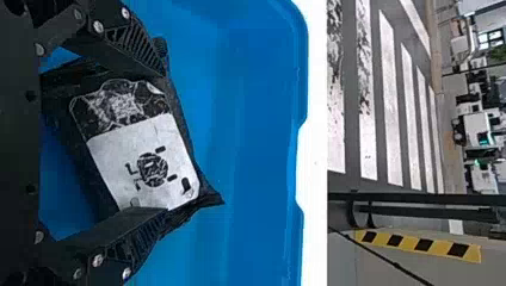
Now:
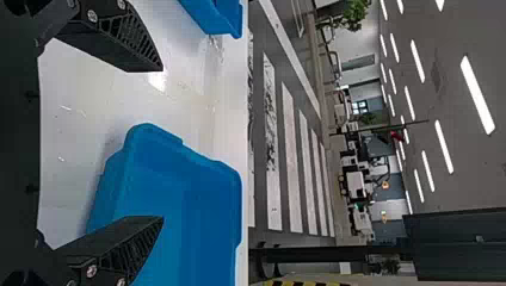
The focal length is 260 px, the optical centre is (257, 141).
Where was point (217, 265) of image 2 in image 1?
[267, 150]
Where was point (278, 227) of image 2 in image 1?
[373, 176]
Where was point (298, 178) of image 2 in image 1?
[399, 124]
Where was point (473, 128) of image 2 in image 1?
out of view
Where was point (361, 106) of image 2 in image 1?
[492, 38]
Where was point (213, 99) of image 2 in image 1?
out of view
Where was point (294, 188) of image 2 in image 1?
[393, 136]
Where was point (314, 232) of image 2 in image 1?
[417, 187]
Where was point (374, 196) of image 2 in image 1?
[503, 151]
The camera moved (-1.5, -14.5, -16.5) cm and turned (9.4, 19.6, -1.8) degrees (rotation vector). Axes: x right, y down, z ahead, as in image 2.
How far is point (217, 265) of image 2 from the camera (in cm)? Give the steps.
Match in image 1: (267, 150)
Lens distortion: small
With the camera's turn undone = (267, 150) rotated by (-9.4, -19.6, 1.8) degrees = (174, 194)
Shift in y = 194 - 265 = -71 px
Pixels from centre = 194 - 141 = 53 px
Depth = (focal length × move down - pixels from centre × move ahead) / shift = (260 × (-14.5) - 53 × (-16.5)) / (-71) = (-3770 - (-874.5)) / (-71) = -2895.5 / (-71) = 40.8 cm
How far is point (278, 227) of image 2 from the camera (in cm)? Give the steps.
Match in image 1: (373, 176)
Lens distortion: small
With the camera's turn undone = (373, 176) rotated by (-9.4, -19.6, 1.8) degrees = (278, 218)
Shift in y = 218 - 227 = -9 px, too small to triangulate
Depth by eye ≈ 292.9 cm
